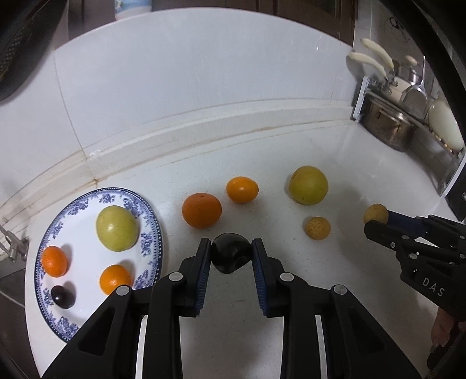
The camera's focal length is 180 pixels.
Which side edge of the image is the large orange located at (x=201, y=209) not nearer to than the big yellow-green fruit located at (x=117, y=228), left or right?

left

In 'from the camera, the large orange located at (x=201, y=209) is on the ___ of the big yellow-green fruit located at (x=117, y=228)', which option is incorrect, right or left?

left

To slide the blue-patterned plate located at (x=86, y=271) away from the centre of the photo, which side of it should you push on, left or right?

right

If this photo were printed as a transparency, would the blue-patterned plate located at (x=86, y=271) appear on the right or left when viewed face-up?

left

